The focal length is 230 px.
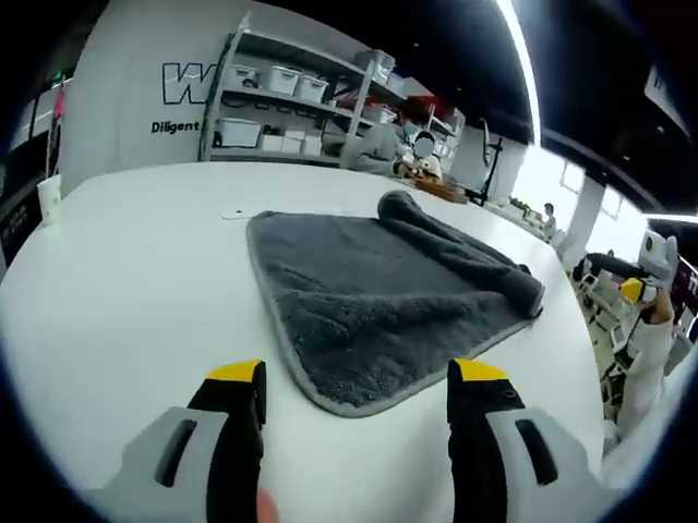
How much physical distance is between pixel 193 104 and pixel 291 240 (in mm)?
2429

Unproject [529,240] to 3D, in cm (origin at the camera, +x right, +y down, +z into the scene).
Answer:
(100.0, -12.5, 102.9)

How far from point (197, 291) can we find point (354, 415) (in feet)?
0.51

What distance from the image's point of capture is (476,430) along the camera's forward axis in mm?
55

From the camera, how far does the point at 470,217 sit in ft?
2.99

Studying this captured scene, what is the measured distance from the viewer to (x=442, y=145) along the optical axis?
12.735 feet

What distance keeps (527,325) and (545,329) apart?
0.05 m

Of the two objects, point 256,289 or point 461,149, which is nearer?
point 256,289

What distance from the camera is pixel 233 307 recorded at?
163 millimetres

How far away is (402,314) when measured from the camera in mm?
181

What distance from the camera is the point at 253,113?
1958 mm

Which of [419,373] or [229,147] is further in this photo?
[229,147]

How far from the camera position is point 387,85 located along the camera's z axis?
2299 mm

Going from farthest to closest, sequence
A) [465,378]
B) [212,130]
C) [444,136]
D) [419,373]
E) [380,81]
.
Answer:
[444,136]
[380,81]
[212,130]
[419,373]
[465,378]

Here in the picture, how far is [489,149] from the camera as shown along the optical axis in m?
1.69

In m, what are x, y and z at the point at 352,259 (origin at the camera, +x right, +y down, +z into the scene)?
(0.000, -0.003, 0.258)

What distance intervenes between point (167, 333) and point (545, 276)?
77.7cm

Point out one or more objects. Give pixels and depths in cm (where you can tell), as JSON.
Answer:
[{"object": "towel", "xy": [371, 305], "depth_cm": 17.4}, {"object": "table", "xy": [120, 294]}]
